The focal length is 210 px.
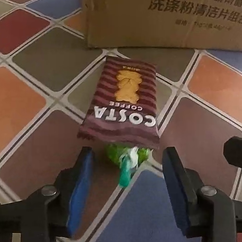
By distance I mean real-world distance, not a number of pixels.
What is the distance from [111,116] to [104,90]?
2.4 centimetres

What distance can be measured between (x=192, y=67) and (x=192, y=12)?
0.055m

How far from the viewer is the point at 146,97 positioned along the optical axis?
0.136 meters

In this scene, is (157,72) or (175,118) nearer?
(175,118)

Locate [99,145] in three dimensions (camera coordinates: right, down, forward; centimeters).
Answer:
(-1.4, 1.6, 13.8)

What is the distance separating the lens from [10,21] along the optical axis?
0.200 metres

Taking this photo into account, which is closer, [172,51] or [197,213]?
[197,213]

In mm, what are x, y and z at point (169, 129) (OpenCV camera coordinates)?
(36, 7, 152)

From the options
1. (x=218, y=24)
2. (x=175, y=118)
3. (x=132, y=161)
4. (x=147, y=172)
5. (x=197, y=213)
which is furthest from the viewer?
(x=218, y=24)

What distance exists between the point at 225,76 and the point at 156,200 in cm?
14.8

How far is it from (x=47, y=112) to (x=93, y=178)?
0.195 ft

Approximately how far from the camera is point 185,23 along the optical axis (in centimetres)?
17.2

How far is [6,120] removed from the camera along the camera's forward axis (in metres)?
0.137

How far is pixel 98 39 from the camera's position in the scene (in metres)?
0.175

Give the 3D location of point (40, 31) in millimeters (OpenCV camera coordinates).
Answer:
(-87, -94, 194)

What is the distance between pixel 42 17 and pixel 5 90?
11.4 centimetres

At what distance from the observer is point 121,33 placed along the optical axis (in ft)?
0.570

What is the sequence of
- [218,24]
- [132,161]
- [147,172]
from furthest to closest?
[218,24]
[147,172]
[132,161]

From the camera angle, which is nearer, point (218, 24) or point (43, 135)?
point (43, 135)

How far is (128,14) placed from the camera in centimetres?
15.5

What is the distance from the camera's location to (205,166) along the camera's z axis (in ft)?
0.455

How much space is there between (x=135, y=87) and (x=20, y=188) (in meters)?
0.102

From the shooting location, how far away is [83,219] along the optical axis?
11.2 centimetres
